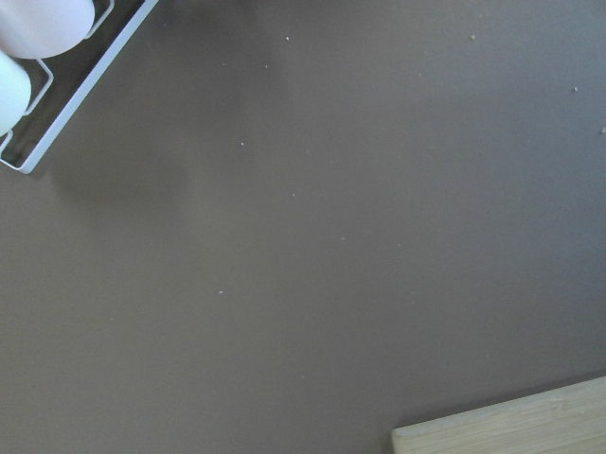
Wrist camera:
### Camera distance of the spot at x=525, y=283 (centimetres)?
41 centimetres.

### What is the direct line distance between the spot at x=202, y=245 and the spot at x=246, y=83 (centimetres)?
16 centimetres.

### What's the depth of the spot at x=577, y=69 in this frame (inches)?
17 inches.

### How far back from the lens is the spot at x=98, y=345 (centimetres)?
37 centimetres.

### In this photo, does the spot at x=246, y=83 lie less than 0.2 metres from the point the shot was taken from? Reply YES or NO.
NO.

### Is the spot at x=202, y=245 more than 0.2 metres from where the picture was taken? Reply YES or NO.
YES.

